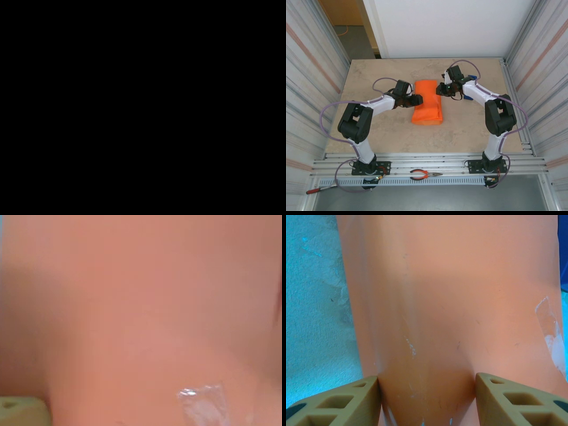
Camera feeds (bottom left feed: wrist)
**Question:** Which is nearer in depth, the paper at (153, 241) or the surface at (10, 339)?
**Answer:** paper at (153, 241)

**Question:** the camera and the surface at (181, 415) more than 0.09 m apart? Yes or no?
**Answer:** Yes.

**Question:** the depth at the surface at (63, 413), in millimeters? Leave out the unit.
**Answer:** 169

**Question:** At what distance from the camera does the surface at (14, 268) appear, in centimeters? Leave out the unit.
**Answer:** 18.2

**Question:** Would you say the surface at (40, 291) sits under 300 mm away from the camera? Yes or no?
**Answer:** Yes.

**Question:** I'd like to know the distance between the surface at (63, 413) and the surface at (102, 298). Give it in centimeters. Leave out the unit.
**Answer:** 5.3

